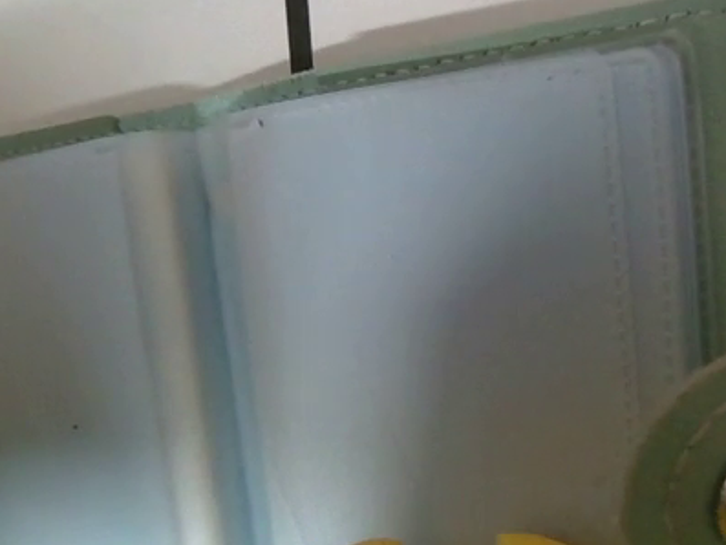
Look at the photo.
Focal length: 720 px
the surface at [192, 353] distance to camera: 0.11 m
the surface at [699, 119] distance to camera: 0.08 m
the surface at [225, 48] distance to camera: 0.11 m
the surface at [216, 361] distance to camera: 0.11 m
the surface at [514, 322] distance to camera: 0.09 m
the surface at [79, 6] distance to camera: 0.13 m
